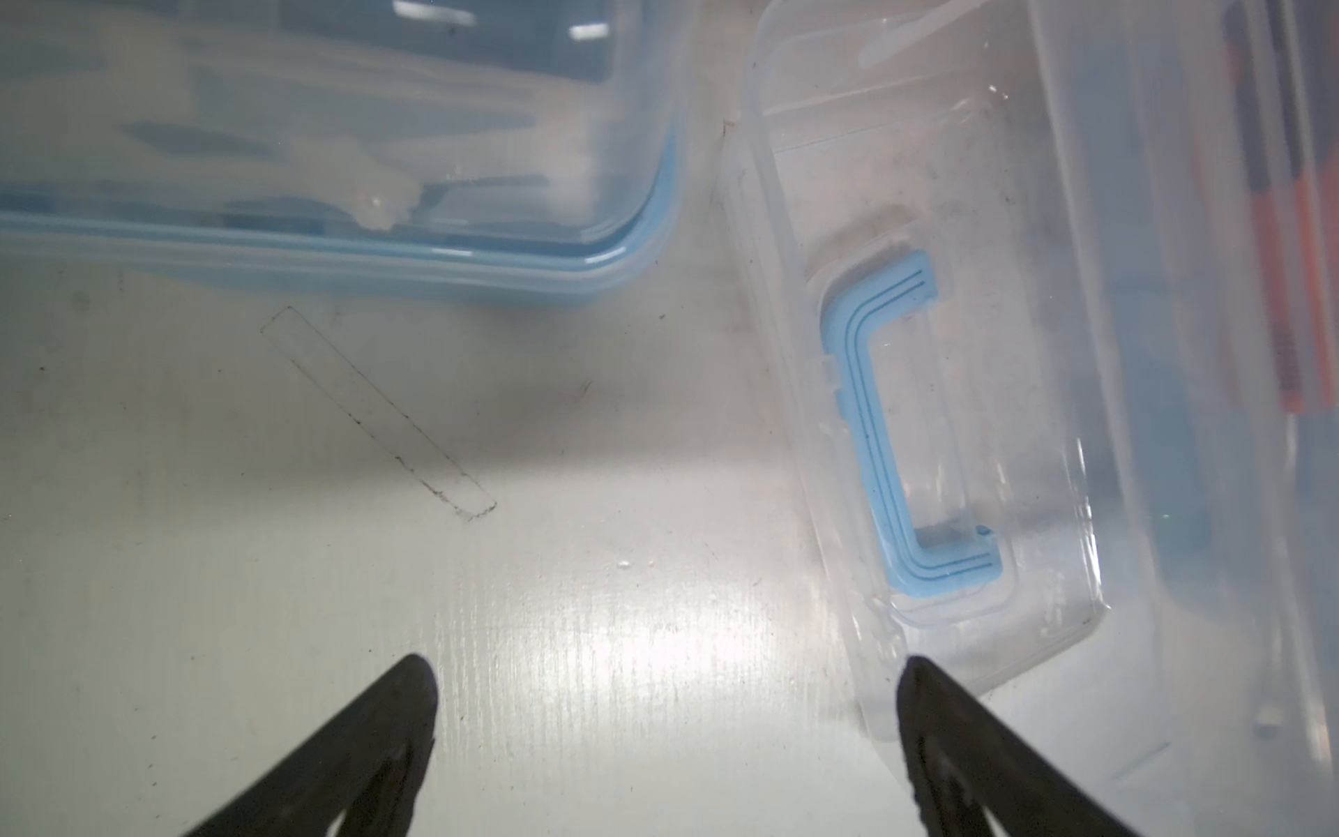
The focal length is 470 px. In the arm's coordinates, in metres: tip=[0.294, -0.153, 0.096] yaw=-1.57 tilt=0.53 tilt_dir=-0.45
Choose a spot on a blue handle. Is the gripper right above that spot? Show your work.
Blue handle: pixel (927, 570)
Going straight down, the gripper lands at: (612, 556)
Offset right in the image ≈ 0.139 m
Offset up in the image ≈ -0.014 m
Image right, in the arm's axes = (cos(yaw), sin(yaw)) = (cos(-1.57), sin(-1.57)) = (0.001, -1.000)
Image up, in the arm's axes = (-sin(yaw), cos(yaw)) = (1.000, 0.001)
Move = offset right × image right + offset up × image up = 0.139 × (0.001, -1.000) + (-0.014) × (1.000, 0.001) = (-0.014, -0.139) m
Target = tip + move = (0.294, -0.153) + (-0.014, -0.139) = (0.280, -0.292) m
Distance to move = √((-0.014)² + (-0.139)²) = 0.140 m
Lined up (within 0.02 m)? 0.140 ≥ 0.02, so no
